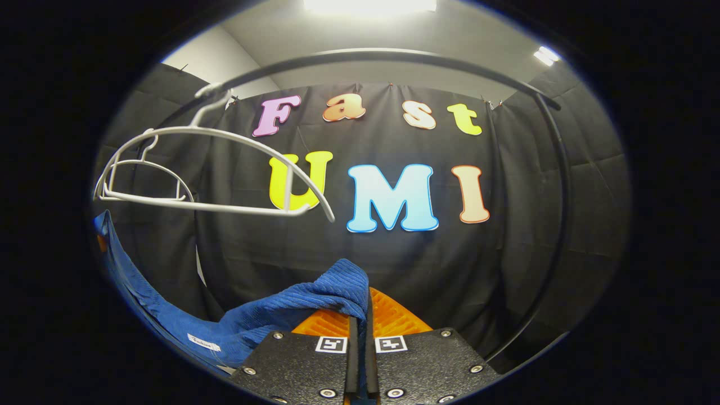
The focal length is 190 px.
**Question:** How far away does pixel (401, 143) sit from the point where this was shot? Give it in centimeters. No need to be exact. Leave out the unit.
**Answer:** 76

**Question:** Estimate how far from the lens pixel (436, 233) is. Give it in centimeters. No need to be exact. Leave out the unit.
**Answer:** 66

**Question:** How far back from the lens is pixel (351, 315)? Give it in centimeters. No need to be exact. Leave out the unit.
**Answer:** 9

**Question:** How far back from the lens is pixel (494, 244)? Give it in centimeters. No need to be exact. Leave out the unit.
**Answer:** 65

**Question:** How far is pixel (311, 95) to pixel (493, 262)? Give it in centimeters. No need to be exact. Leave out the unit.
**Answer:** 144

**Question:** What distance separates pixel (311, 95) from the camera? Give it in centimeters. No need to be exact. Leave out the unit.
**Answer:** 89

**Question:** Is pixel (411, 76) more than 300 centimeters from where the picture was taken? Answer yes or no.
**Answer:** No

